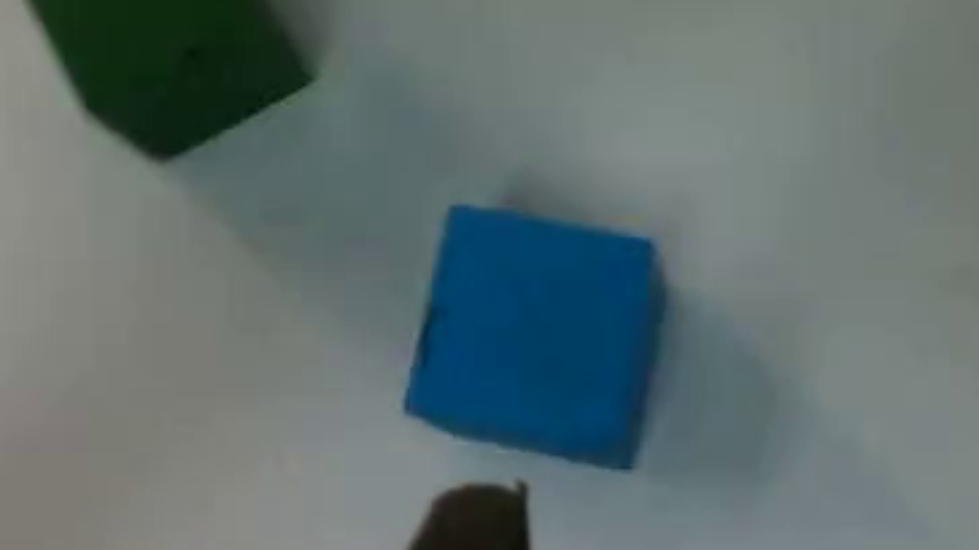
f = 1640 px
1. Looking from the camera, where would a wedge on the green cube at (176, 52) stop it from drifting sideways into the blue cube at (540, 322), right or left?
right
2. Does moving the blue cube at (540, 322) leftward, as the camera sees it, eat into the gap between it and the green cube at (176, 52)?
yes
